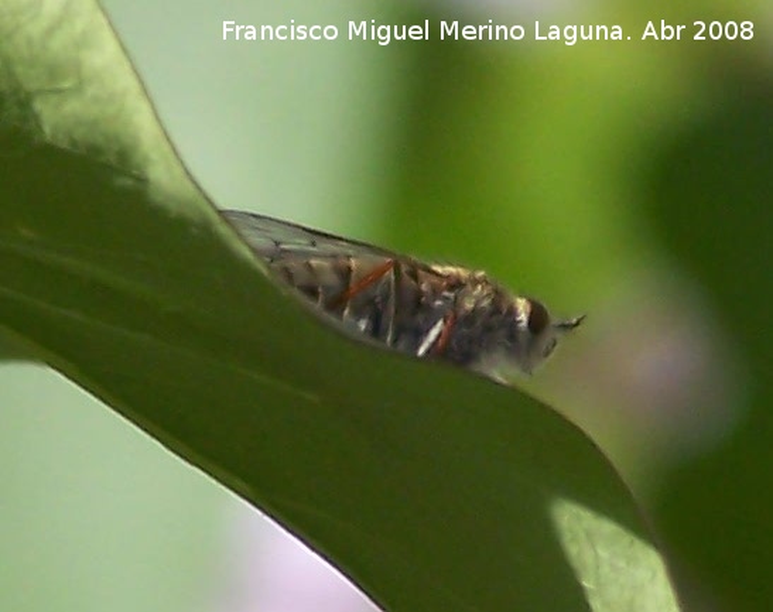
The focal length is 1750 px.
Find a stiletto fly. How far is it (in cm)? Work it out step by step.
Location: (406, 298)
Edges: (222, 214), (550, 352)
Span in pixels = √((550 − 222)² + (352 − 214)²) = 356 px
Actual span ≈ 1.1 cm
Distance = focal length × actual span ÷ span in pixels = 1750 × 1.1 ÷ 356 = 5.4 cm
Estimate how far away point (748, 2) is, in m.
0.076
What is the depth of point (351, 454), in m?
0.032
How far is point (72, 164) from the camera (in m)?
0.030
